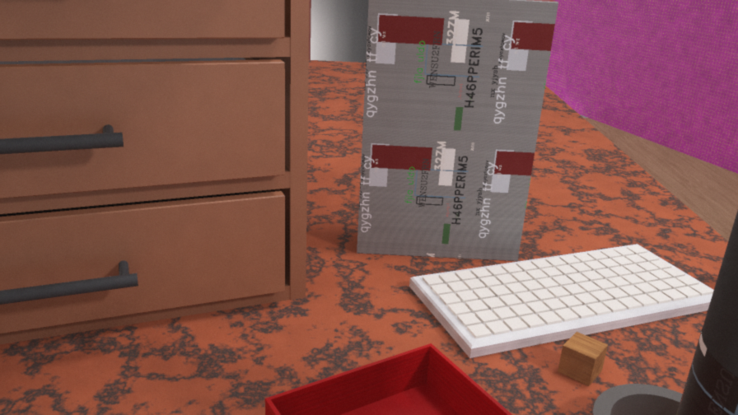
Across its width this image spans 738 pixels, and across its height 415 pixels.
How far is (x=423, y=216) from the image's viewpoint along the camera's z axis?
2.360ft

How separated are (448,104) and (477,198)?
0.112m

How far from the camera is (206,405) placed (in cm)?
49.0

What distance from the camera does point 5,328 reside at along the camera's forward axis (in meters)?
0.532

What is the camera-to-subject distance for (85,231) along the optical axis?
526mm

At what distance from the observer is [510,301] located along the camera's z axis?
24.51 inches

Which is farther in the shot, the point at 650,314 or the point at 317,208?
the point at 317,208

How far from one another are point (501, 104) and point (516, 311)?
21.6 centimetres

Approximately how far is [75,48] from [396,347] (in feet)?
1.180

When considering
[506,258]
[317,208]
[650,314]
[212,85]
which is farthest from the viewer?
[317,208]

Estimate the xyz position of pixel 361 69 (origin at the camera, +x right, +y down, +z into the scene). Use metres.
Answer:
(-0.022, -0.383, 1.773)

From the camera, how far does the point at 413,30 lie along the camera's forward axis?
0.640m

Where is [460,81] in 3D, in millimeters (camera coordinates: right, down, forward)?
(95, -130, 660)

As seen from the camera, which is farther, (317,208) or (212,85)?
(317,208)

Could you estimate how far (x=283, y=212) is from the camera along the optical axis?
1.921 ft

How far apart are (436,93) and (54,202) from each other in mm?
375

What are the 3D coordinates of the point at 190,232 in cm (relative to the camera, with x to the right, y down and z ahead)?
(-15.6, 2.2, 56.0)

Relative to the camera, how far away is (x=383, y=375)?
19.42 inches

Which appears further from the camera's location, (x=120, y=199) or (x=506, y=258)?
(x=506, y=258)

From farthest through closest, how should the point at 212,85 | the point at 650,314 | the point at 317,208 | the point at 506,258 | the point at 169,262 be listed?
the point at 317,208 → the point at 506,258 → the point at 650,314 → the point at 169,262 → the point at 212,85

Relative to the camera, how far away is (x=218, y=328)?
1.920 ft

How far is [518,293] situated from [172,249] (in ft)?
1.099

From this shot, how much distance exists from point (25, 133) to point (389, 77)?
341mm
